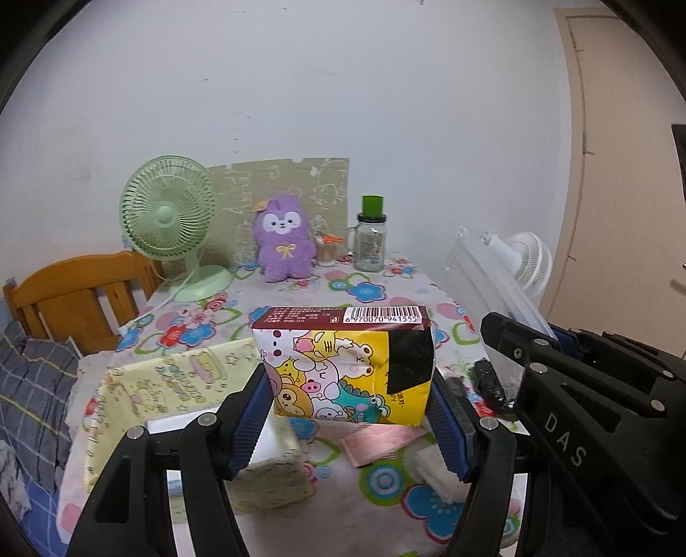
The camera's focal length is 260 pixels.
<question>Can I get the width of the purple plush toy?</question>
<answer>5.0 in</answer>
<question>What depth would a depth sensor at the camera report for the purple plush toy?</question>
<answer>23.4 in</answer>
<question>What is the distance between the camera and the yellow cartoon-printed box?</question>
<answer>4.0 in</answer>
